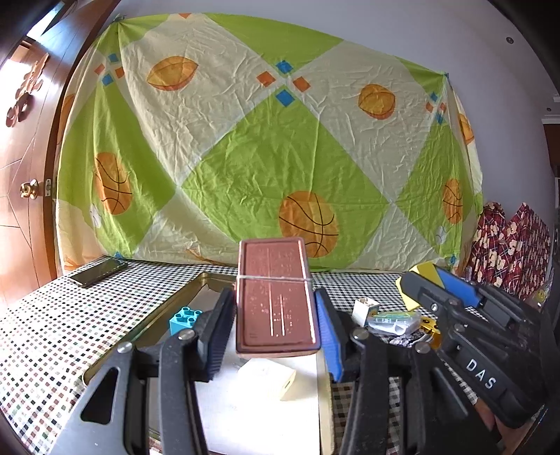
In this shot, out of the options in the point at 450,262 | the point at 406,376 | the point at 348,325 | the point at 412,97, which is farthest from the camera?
the point at 450,262

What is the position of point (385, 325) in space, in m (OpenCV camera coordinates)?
(0.159, 0.122, 0.257)

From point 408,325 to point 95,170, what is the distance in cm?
73.8

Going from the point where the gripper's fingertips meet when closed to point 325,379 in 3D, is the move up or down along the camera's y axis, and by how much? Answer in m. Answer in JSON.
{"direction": "down", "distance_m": 0.092}

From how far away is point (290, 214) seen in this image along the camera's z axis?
0.49 m

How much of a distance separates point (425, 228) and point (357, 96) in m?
0.44

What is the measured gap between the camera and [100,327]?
213mm

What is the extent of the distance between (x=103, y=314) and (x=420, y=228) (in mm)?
800

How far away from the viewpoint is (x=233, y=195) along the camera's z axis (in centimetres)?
47.3

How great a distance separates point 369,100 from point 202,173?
0.49 m

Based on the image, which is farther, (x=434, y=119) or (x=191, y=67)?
(x=434, y=119)

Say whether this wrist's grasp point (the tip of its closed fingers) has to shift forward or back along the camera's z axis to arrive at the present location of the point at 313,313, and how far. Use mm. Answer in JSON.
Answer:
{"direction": "back", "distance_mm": 25}

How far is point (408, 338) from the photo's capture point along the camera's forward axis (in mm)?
226

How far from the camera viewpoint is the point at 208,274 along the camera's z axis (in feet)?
1.17

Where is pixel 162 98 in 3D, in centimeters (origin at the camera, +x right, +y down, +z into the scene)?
(-27.6, -34.9, 39.0)

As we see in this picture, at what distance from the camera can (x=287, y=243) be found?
13.6cm

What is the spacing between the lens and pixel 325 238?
51.7 cm

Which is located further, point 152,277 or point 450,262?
point 450,262

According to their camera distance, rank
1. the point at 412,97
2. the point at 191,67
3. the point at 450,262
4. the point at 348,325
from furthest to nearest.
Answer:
the point at 450,262 → the point at 412,97 → the point at 191,67 → the point at 348,325

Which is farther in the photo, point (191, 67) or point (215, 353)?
point (191, 67)

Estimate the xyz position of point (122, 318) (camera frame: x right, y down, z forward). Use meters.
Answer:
(-0.233, 0.122, 0.252)

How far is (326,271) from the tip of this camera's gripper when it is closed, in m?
0.45

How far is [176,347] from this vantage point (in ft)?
0.22

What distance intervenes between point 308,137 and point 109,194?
0.52 meters

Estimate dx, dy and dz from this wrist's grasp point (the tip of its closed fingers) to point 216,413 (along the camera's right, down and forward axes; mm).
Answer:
(-50, 120, 7)

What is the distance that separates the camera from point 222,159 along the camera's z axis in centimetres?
45.0

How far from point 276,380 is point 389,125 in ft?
2.10
